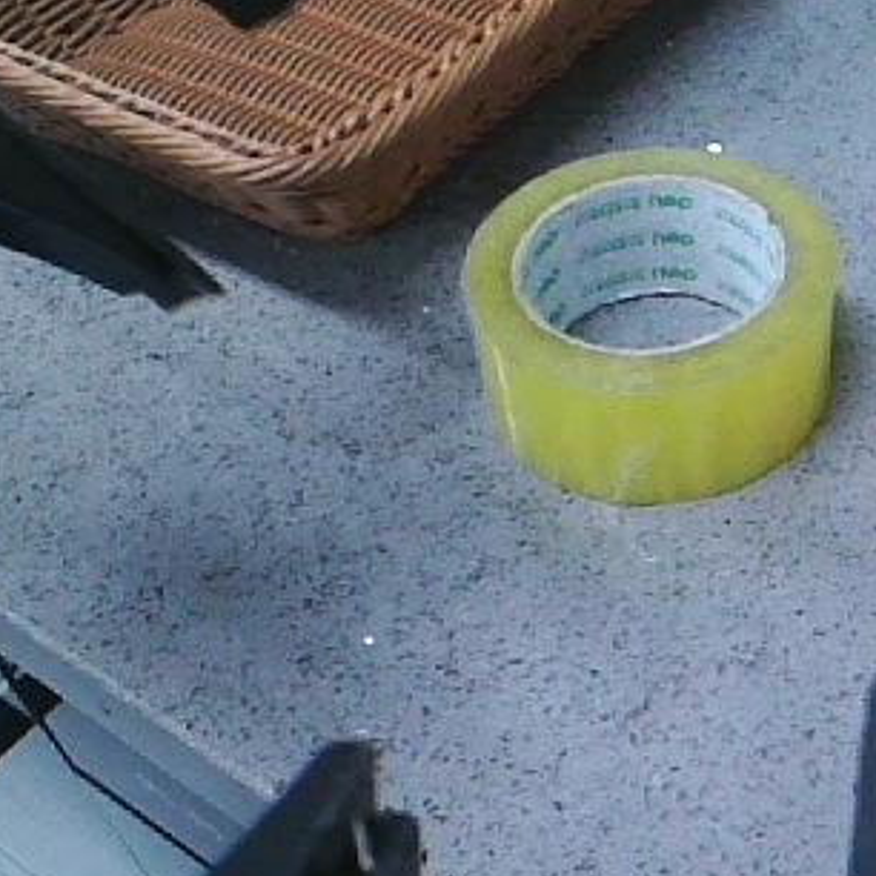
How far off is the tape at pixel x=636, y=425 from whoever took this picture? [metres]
0.393m
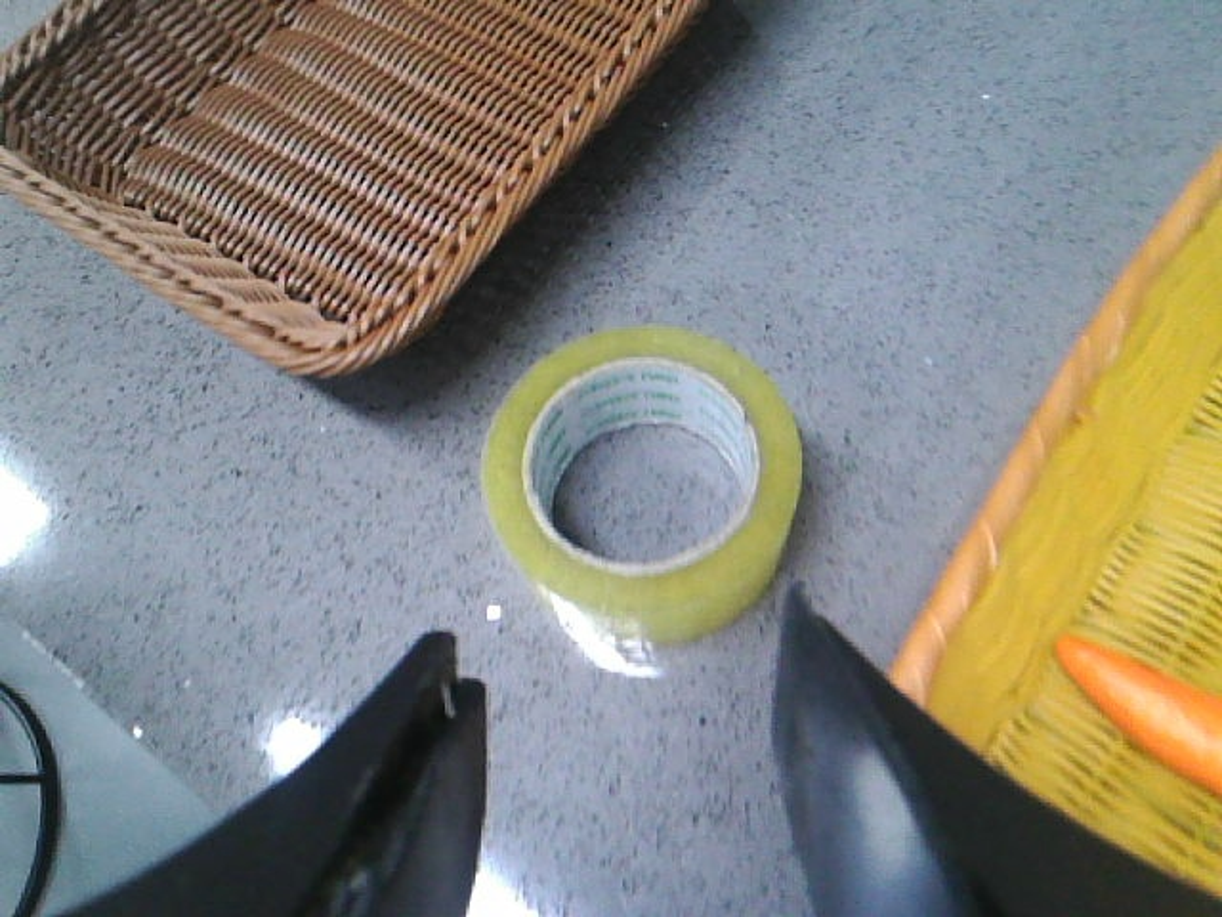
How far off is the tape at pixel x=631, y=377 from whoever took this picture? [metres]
0.348m
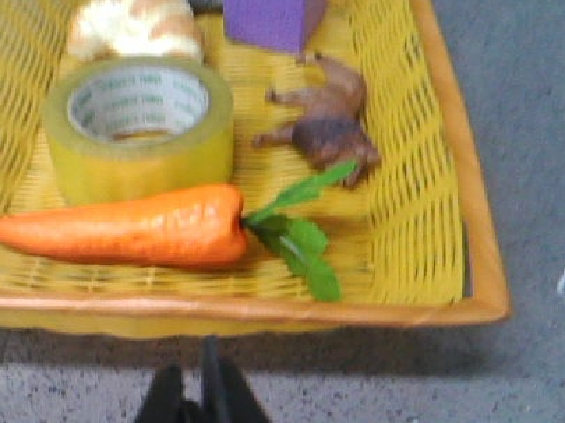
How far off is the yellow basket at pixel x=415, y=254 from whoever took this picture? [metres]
0.336m
